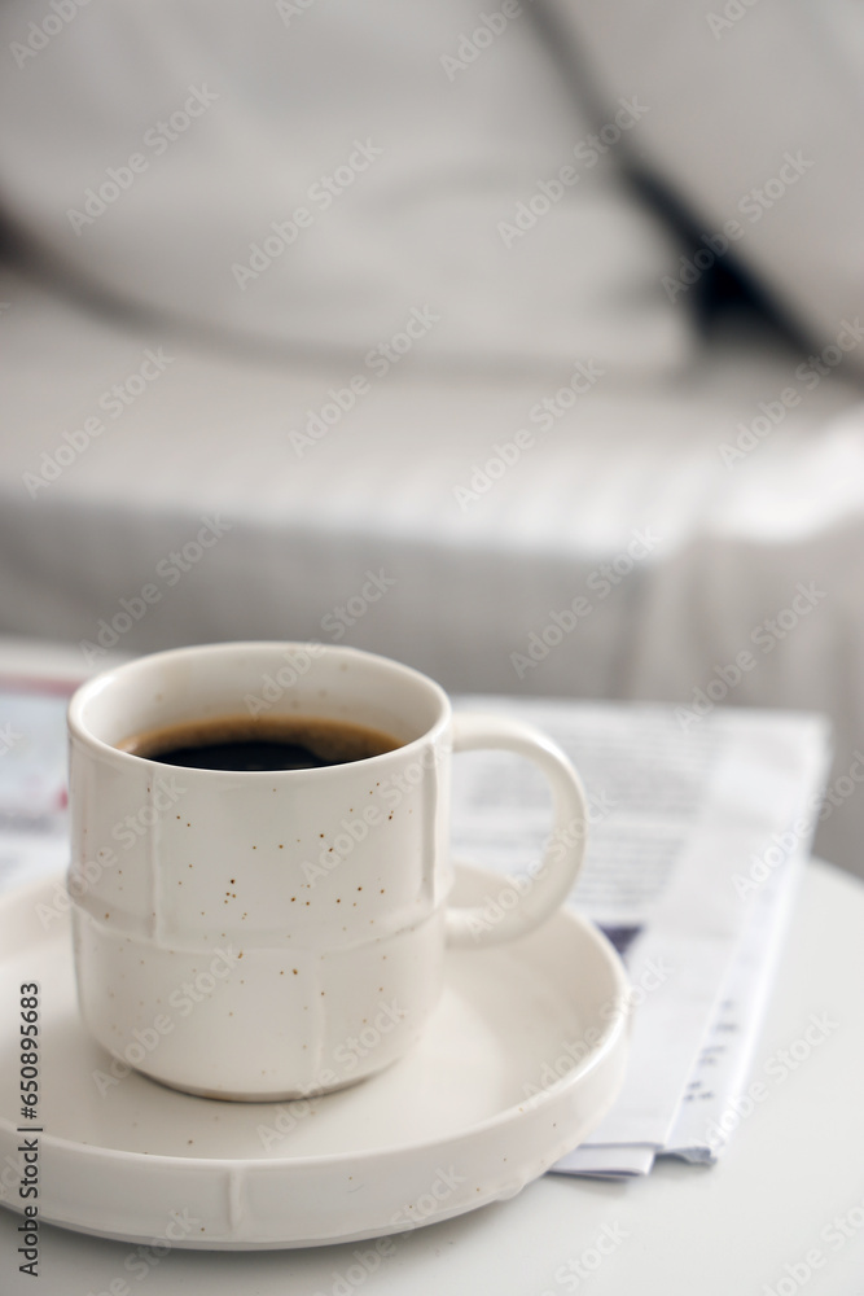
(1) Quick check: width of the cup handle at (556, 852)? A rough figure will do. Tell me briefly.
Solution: Looks like 4 centimetres.
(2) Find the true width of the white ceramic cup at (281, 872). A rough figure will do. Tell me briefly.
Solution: My estimate is 10 centimetres.
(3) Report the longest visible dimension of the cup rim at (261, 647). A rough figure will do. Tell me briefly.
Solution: That's around 8 centimetres.
